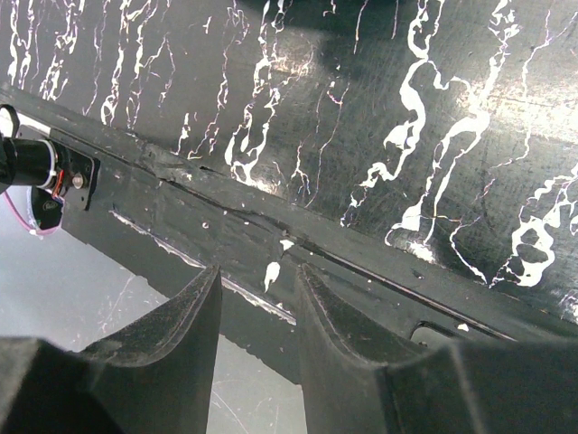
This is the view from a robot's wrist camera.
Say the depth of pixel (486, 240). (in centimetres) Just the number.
27.1
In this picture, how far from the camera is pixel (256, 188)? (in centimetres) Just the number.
36.3
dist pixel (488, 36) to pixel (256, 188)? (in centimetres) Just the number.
20.9
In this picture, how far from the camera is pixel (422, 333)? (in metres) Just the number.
0.287
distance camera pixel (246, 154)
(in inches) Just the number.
14.3
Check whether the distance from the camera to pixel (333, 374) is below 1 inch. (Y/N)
N
